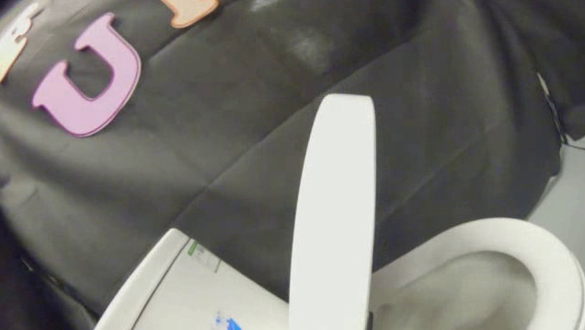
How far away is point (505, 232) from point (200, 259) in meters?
0.468

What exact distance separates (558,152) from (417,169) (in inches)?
24.06

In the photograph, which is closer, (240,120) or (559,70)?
(240,120)

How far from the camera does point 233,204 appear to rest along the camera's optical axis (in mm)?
674

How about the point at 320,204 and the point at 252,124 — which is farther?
the point at 252,124

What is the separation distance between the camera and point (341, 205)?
0.418 feet

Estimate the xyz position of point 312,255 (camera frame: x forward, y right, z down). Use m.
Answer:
(0.122, 0.008, 0.044)

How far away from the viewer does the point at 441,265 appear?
0.373 metres

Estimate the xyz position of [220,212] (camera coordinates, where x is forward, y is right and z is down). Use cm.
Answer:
(67.0, -16.7, 11.5)

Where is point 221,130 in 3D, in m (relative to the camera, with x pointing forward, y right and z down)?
(0.669, -0.162, -0.094)

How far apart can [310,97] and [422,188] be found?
0.381 meters

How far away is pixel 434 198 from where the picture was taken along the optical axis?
28.27 inches

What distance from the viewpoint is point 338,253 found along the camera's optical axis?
0.120 meters

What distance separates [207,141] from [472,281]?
1.995 feet

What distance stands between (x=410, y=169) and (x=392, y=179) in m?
0.058

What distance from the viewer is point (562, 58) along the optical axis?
2.455 ft

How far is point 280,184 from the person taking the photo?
0.684 m

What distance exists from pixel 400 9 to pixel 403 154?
477 millimetres

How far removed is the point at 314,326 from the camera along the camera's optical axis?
0.112 metres

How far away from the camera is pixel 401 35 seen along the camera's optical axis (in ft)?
2.318

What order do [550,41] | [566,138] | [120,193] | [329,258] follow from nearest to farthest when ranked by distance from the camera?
[329,258] < [120,193] < [550,41] < [566,138]

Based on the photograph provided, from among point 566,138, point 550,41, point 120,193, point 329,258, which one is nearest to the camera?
point 329,258

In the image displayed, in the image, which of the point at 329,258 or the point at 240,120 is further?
the point at 240,120
